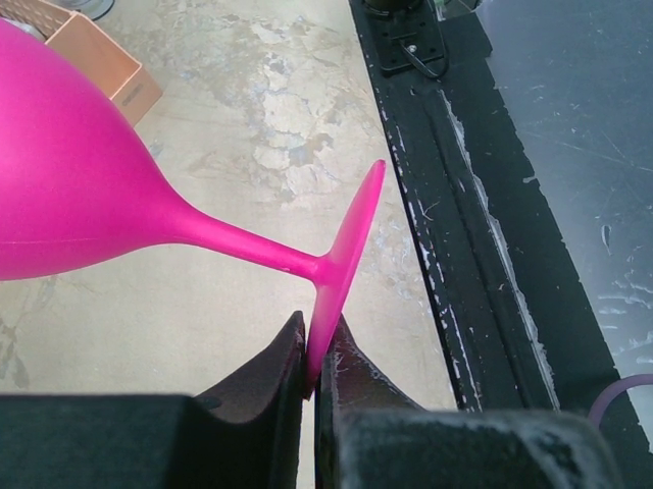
1. what is distance of the spot at [353, 449] to the camera
(1) 0.068 meters
(2) 0.037 meters
(2) 0.037 meters
2. When you look at this picture and think about how far things are from the camera, which would you say is nearer, the spot at [288, 441] or the spot at [388, 359]?
(1) the spot at [388, 359]
(2) the spot at [288, 441]
(2) the spot at [288, 441]
3. What distance is the spot at [298, 234] from the camera at?
(1) 0.263 meters
(2) 0.402 meters
(3) 0.615 meters
(2) 0.402 meters
